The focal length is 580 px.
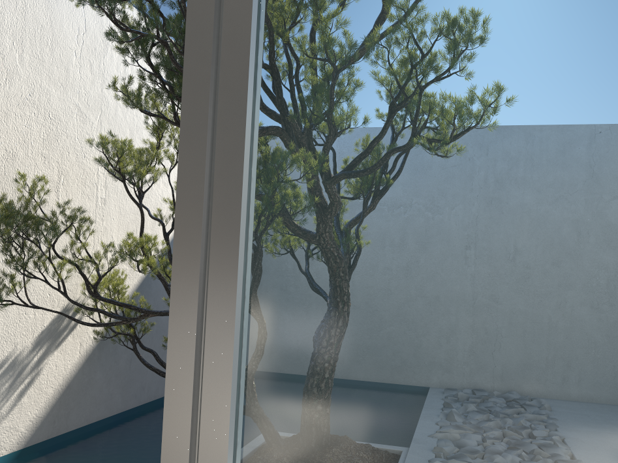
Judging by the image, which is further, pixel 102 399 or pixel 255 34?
pixel 102 399

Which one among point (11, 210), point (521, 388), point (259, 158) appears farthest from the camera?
point (11, 210)

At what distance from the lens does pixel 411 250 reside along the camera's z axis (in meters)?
0.32

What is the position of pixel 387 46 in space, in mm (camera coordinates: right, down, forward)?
(45, -105, 334)

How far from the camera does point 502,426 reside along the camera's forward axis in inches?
11.8

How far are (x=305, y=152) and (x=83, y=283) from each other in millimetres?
3416

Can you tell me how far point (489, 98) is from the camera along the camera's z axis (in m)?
0.32

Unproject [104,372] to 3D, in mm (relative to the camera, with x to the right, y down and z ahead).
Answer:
(-1451, 1001, 4060)

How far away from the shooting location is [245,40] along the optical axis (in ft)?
1.13

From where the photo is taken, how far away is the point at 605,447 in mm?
285

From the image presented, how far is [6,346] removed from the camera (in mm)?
3199

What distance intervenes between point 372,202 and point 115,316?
9.63 feet

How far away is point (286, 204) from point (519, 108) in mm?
138

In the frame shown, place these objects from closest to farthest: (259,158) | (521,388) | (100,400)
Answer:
1. (521,388)
2. (259,158)
3. (100,400)

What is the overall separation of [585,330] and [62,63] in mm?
3876

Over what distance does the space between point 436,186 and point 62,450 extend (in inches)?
148

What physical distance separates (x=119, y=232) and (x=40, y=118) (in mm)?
1041

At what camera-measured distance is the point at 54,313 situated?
3568 mm

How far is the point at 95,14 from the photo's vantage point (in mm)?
3935

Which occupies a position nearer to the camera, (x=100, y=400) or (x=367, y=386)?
(x=367, y=386)

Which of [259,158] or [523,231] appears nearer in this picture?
[523,231]

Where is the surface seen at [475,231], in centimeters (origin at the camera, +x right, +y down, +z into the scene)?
(9, 0, 31)

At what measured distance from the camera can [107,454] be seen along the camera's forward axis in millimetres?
3421
